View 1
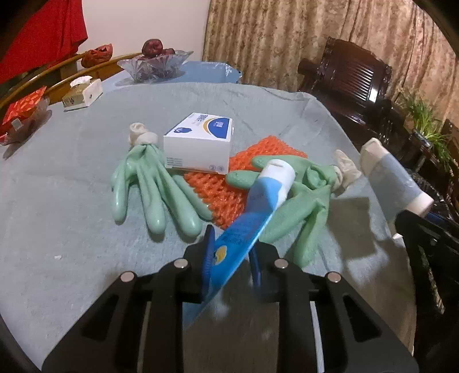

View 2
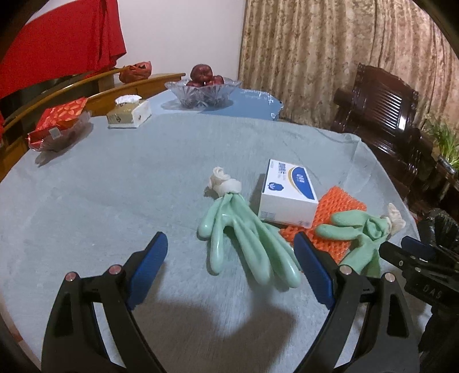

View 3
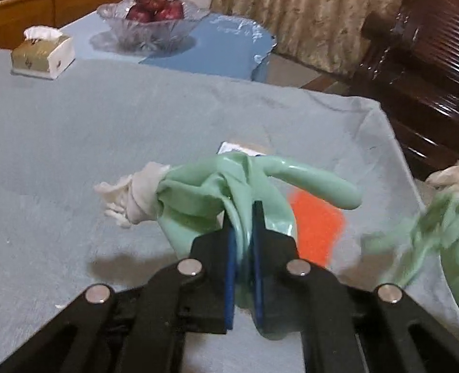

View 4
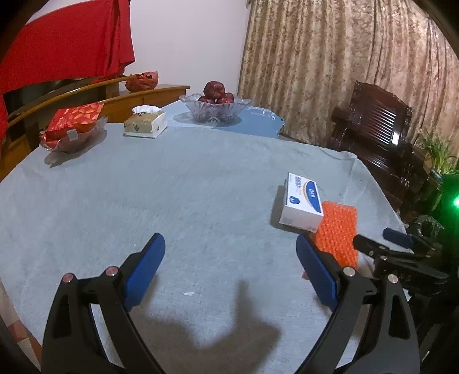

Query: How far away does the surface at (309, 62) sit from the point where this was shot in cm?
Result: About 155.0 centimetres
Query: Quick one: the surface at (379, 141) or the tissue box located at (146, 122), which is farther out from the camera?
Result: The surface at (379, 141)
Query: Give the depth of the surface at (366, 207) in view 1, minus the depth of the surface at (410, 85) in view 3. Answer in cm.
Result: -98.7 centimetres
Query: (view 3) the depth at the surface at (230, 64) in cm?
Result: About 60.3 centimetres
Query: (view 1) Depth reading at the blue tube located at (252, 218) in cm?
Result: About 10.5 centimetres
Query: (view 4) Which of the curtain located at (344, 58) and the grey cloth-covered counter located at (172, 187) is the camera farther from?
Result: The curtain
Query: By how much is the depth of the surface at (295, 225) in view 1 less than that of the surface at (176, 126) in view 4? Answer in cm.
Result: 41.1 centimetres
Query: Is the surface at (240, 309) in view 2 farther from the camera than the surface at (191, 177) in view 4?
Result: No
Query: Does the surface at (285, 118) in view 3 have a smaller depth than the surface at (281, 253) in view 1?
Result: No
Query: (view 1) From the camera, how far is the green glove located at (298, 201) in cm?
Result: About 14.6 centimetres
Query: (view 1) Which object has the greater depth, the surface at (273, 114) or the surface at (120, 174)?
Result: The surface at (273, 114)
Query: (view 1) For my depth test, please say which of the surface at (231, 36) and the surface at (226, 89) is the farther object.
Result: The surface at (231, 36)
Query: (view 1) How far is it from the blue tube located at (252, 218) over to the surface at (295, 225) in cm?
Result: About 5.3 centimetres
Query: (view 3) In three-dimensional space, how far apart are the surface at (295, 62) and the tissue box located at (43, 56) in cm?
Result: About 202.5 centimetres
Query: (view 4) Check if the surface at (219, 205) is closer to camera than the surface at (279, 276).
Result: No
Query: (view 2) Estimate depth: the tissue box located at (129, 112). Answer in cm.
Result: About 37.9 centimetres
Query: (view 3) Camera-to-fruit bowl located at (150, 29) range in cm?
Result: About 52.7 centimetres
